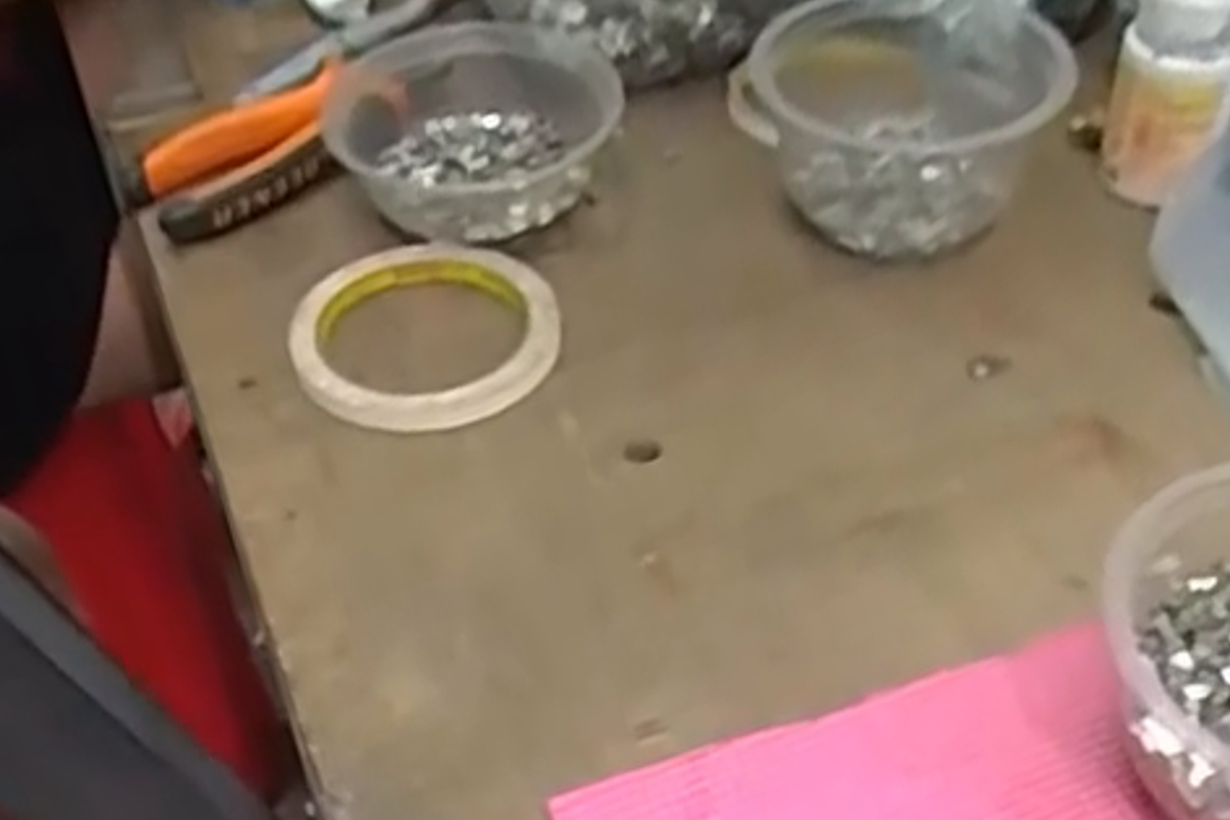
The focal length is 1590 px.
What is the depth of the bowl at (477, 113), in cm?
65.1
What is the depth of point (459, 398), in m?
0.580
